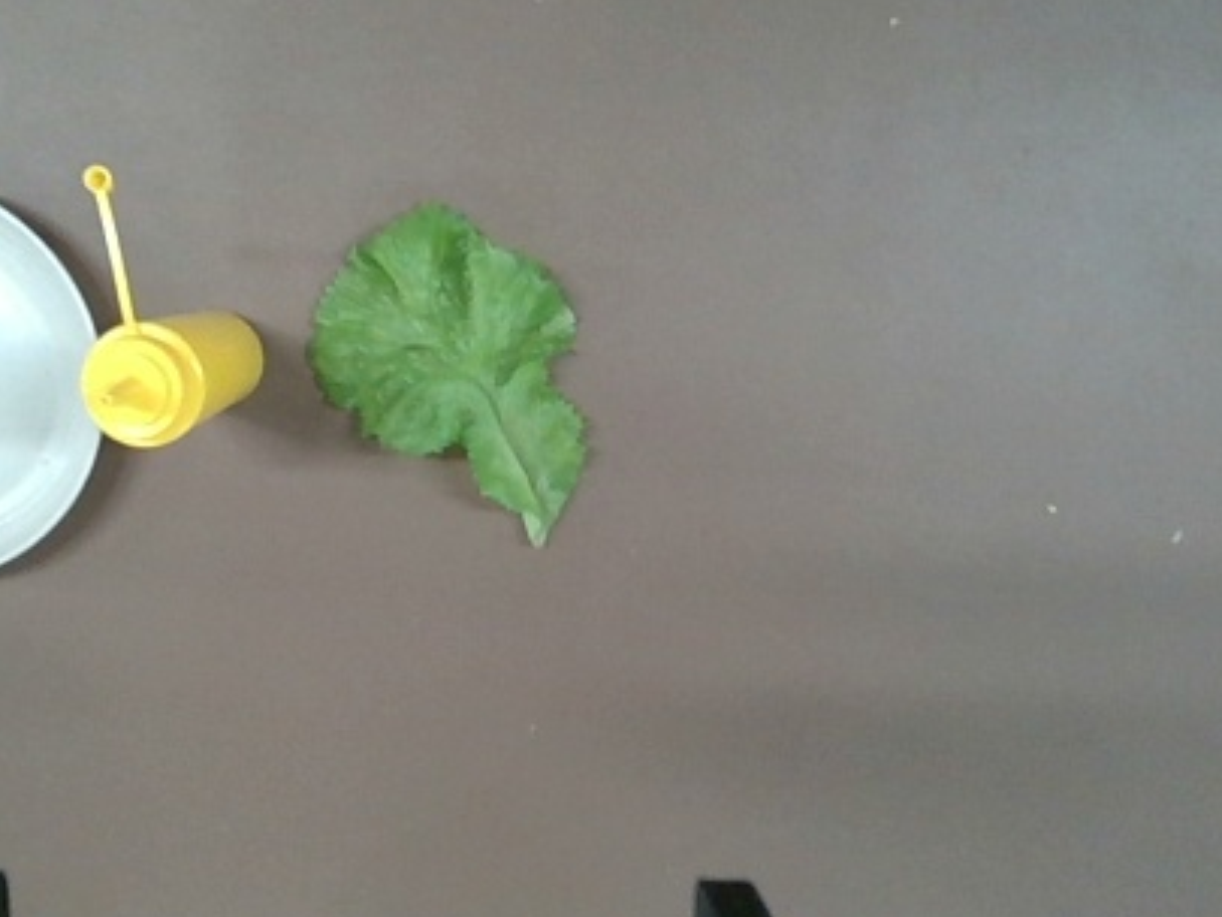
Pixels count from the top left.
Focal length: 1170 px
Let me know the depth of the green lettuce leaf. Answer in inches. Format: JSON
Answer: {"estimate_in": 22.1}
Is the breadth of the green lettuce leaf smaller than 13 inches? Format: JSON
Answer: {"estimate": true}
